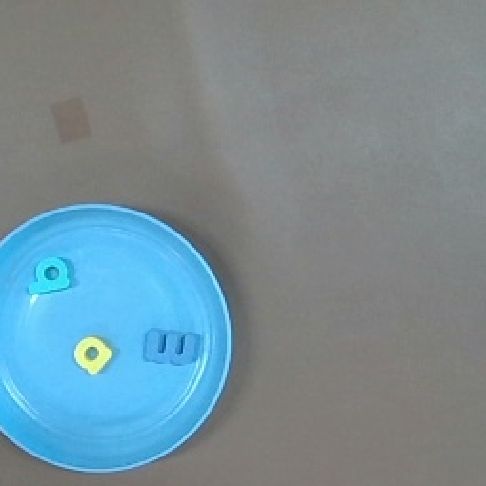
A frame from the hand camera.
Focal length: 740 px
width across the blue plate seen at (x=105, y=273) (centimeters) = 19.8
